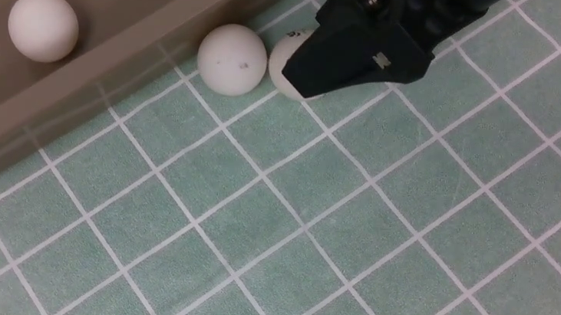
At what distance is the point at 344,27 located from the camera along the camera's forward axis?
323 millimetres

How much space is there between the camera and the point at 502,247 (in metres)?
0.39

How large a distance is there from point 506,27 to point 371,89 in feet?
0.30

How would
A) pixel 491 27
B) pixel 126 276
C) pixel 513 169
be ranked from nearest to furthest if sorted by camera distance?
1. pixel 126 276
2. pixel 513 169
3. pixel 491 27

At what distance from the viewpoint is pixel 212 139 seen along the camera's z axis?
40.9 cm

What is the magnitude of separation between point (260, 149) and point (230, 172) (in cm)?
2.3

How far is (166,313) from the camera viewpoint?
36.5 centimetres

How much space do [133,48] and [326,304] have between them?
0.17m

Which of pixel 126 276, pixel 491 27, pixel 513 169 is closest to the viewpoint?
pixel 126 276

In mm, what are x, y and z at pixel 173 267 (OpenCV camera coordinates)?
(-59, 61, 375)

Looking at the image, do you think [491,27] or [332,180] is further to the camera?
[491,27]

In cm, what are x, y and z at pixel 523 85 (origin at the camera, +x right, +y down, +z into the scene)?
(14.2, -4.2, 43.3)

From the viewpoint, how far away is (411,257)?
1.266ft

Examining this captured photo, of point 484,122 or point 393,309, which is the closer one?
point 393,309

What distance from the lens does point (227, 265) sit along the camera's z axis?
378mm

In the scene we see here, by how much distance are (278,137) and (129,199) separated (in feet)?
0.31

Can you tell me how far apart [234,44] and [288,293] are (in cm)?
14.2

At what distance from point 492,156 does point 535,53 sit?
0.07m

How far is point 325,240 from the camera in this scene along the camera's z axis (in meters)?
0.39

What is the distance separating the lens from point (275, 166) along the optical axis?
0.40 meters

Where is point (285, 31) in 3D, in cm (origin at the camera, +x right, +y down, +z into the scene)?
(0.2, -7.8, 44.1)

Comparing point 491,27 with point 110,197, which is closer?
point 110,197

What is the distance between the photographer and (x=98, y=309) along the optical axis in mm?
363
